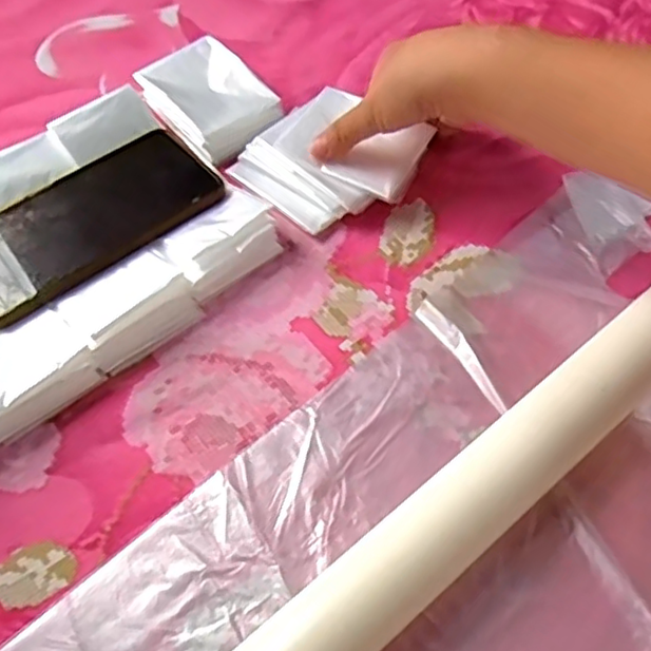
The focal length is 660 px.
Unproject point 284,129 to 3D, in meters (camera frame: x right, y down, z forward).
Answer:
(-0.027, -0.127, 0.433)

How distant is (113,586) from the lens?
12.30 inches

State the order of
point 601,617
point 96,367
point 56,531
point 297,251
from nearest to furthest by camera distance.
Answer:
point 601,617 → point 56,531 → point 96,367 → point 297,251

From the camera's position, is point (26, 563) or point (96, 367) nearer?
point (26, 563)

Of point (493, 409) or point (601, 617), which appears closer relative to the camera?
point (601, 617)

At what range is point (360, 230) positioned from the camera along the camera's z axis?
1.378 ft

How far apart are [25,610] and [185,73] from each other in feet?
1.150

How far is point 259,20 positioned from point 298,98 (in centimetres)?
9.9

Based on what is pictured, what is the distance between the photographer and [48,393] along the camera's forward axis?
0.353 m

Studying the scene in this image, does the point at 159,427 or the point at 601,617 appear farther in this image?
the point at 159,427

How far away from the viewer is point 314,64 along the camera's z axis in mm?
508

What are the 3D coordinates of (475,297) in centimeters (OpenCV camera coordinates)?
(8.9, -1.7, 39.2)

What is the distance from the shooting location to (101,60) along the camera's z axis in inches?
20.37

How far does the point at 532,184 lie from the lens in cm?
42.3

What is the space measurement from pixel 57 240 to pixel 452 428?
0.260 meters

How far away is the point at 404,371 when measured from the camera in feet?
1.205

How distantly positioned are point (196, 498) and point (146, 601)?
53mm

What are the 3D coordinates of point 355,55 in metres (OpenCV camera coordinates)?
(0.023, -0.210, 0.519)

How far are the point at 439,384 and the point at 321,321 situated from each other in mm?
78

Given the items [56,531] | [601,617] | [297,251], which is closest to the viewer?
[601,617]

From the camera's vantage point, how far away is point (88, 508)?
0.334m

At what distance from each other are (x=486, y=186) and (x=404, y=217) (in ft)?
0.201

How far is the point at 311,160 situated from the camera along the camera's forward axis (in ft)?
1.385
